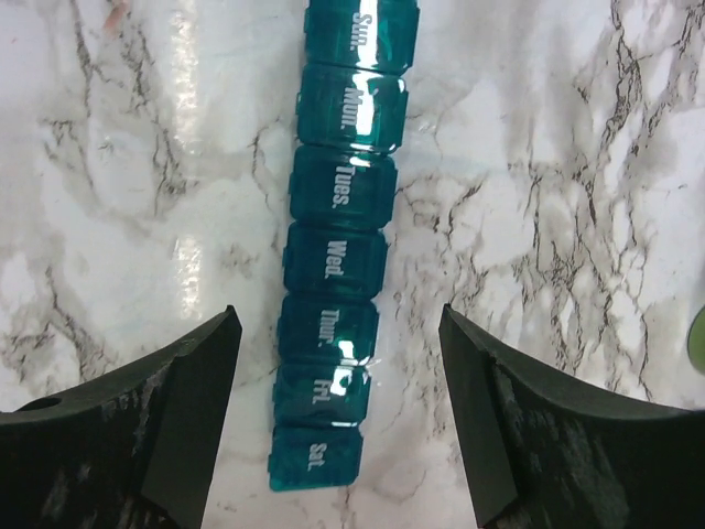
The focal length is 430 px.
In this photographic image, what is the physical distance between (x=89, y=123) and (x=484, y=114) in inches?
6.47

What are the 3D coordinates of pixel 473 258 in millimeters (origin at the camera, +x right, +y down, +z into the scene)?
(54, -4, 199)

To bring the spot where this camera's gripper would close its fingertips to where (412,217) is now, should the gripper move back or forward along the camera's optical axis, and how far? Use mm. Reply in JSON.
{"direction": "forward", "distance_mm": 44}

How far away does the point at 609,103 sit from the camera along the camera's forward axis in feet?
0.622

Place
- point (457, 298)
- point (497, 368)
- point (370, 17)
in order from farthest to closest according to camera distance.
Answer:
point (457, 298) → point (370, 17) → point (497, 368)

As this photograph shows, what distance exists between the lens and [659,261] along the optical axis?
0.208 meters

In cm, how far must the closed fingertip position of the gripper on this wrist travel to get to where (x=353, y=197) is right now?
4.9

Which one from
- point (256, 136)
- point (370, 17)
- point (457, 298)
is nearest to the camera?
point (370, 17)

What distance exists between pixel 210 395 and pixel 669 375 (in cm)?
22.8

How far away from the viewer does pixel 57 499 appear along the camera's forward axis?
61mm

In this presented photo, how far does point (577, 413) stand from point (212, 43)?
180 millimetres

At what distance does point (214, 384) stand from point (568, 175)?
0.172 m

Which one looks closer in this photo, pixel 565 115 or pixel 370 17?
pixel 370 17

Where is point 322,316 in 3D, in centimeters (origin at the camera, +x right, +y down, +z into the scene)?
(-1.3, 2.0, 17.5)

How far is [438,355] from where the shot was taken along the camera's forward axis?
20.8 cm

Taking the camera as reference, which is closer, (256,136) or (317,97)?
(317,97)

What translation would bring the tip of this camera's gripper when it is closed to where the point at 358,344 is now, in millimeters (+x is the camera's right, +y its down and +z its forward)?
(7, 12, 29)

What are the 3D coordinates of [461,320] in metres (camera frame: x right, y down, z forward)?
(0.032, 0.016, 0.133)

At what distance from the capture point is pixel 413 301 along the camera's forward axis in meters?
0.201

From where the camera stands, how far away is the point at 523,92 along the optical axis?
7.30 inches

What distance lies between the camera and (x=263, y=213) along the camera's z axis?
0.187 m

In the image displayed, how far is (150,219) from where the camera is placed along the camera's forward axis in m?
0.184

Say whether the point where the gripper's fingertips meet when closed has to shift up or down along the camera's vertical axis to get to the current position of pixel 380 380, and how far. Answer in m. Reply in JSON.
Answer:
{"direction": "down", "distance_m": 0.035}

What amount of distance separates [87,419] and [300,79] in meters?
0.151

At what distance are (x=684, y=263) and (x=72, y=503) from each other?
25.2 centimetres

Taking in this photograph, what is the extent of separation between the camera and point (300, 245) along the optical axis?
0.169 meters
